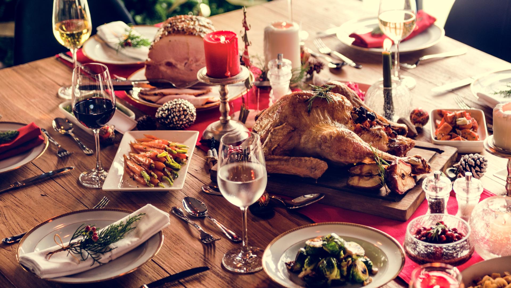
**Can I get the width of the clear drinking glass near x=242, y=190?
a. 0.20 m
b. 0.12 m
c. 0.04 m
d. 0.07 m**
d.

**Please report the distance between the lens and the white folded napkin near x=120, y=246.
a. 5.14 m
b. 2.58 m
c. 10.27 m
d. 1.29 m**
d.

**Nearer to camera: the clear drinking glass near x=242, y=190, or the roast turkey near x=329, y=135?
a. the roast turkey
b. the clear drinking glass**
b.

**Measure longest side of the clear drinking glass near x=242, y=190.
a. 0.81 m
b. 0.43 m
c. 0.22 m**
c.

**From this vantage point, how far off is the gold-rimmed plate near x=70, y=226?
a. 2.74 m
b. 1.40 m
c. 0.36 m
d. 0.71 m**
b.

